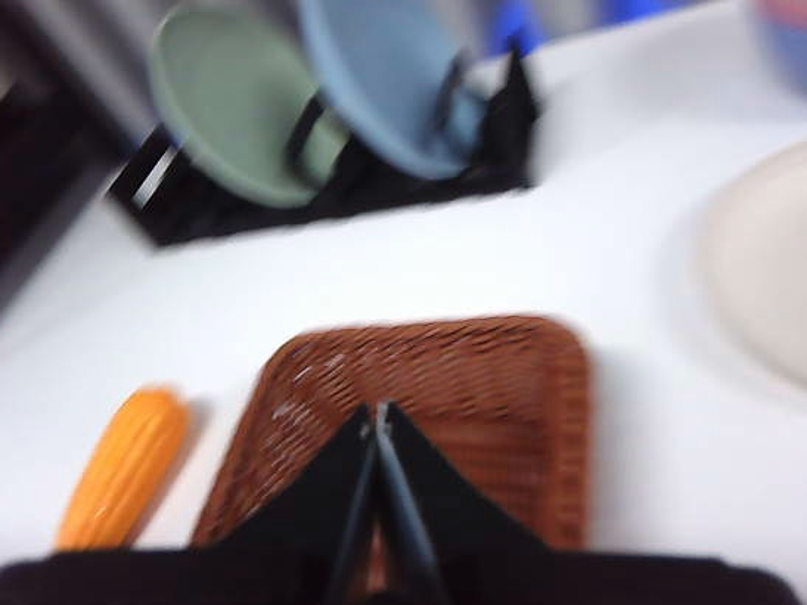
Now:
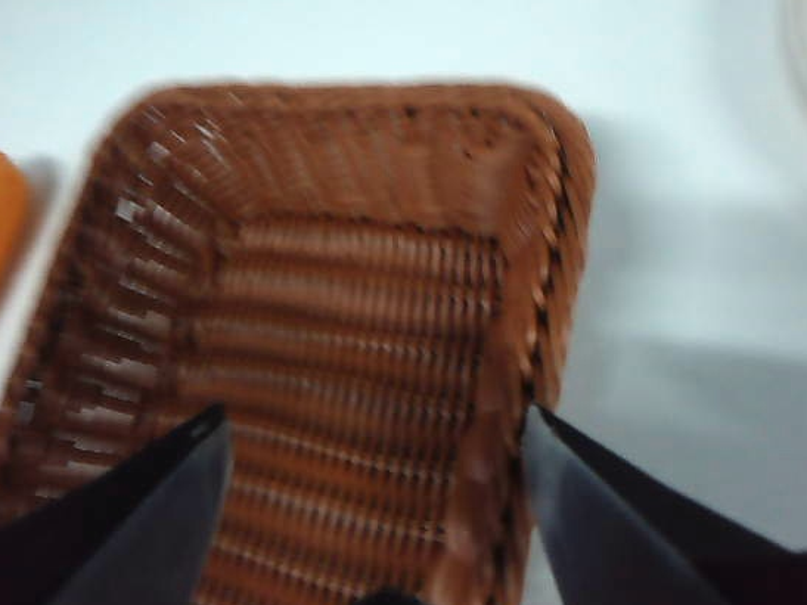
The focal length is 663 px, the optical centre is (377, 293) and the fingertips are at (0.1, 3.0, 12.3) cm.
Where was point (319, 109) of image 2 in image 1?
[411, 337]
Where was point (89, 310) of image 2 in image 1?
[254, 481]
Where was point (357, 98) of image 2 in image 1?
[437, 327]
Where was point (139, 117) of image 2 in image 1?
[294, 349]
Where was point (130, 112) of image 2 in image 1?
[289, 346]
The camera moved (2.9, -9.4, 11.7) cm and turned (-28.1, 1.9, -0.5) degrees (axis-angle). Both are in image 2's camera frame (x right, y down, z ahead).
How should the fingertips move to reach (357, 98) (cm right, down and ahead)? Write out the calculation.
Match in image 1: (437, 327)
Lens distortion: small
With the camera's turn undone = (437, 327) rotated by (28.1, -1.9, 0.5) degrees = (421, -18)
Disparity in y = -18 - 98 = -116 px
Pixels from centre = -18 - 293 = -311 px
Depth = (focal length · move down - pixels from centre · move ahead) / disparity = (663 · (-9.4) - (-311) · 11.7) / (-116) = (-6232.2 - (-3638.7)) / (-116) = -2593.5 / (-116) = 22.4 cm
Right of the camera = (x - centre x) · depth / focal length = (357 - 377) · 22.4 / 663 = -0.7 cm
Down from the camera = (y - centre y) · depth / focal length = (98 - 293) · 22.4 / 663 = -6.6 cm
Offset = (right, down, depth) - fingertips = (-0.7, -6.6, 22.4) - (0.1, 3.0, 12.3) = (-0.8, -9.6, 10.1) cm
Would the fingertips close on that exact spot? no
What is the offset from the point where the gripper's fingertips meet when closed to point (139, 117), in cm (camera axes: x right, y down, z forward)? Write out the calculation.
Match in image 1: (294, 349)
Lens distortion: small
With the camera's turn undone = (294, 349) rotated by (28.1, -1.9, 0.5) degrees = (264, 6)
Disparity in x = 264 - 139 = 125 px
Pixels from centre = 264 - 377 = -113 px
Depth = (focal length · move right - pixels from centre · move ahead) / disparity = (663 · 2.9 - (-113) · 11.7) / 125 = (1922.7 - (-1322.1)) / 125 = 3244.8 / 125 = 26.0 cm
Right of the camera = (x - centre x) · depth / focal length = (139 - 377) · 26.0 / 663 = -9.3 cm
Down from the camera = (y - centre y) · depth / focal length = (117 - 293) · 26.0 / 663 = -6.9 cm
Offset = (right, down, depth) - fingertips = (-9.3, -6.9, 26.0) - (0.1, 3.0, 12.3) = (-9.4, -9.9, 13.7) cm
Would the fingertips close on that exact spot? no
